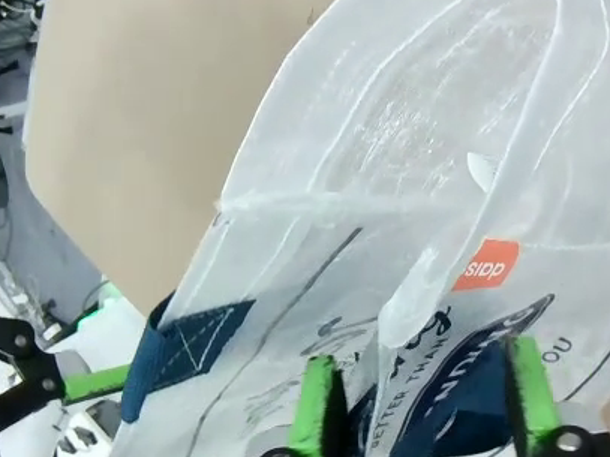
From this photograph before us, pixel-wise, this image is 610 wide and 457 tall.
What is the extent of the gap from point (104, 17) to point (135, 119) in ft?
0.39

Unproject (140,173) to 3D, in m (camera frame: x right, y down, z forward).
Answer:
(-0.174, -0.058, 0.554)

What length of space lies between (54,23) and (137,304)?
1.164ft

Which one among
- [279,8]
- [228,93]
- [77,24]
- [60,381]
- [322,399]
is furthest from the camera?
[77,24]

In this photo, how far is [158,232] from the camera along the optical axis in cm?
56.5

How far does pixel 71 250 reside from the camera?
8.402 feet

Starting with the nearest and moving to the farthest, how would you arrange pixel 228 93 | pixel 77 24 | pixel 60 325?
1. pixel 228 93
2. pixel 77 24
3. pixel 60 325

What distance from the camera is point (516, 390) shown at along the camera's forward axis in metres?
0.11

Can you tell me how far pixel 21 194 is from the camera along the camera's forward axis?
2736 millimetres

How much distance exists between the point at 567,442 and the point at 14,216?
3.30 metres

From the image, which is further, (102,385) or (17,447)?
(17,447)

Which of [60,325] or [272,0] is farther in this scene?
[60,325]

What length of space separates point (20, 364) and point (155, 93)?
1.217 ft

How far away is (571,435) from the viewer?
91 mm

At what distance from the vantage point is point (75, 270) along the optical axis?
2.59m

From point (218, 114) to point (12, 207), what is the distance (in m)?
2.91

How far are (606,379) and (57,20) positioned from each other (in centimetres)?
65.6

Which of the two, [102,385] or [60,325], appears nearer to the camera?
[102,385]

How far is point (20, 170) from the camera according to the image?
8.733 feet

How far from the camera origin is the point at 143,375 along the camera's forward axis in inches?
5.55

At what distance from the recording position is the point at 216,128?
1.540ft

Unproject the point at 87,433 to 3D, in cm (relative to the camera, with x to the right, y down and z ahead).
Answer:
(-51.1, 46.5, 113.0)

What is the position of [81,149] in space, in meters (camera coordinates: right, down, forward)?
(-0.267, -0.095, 0.609)
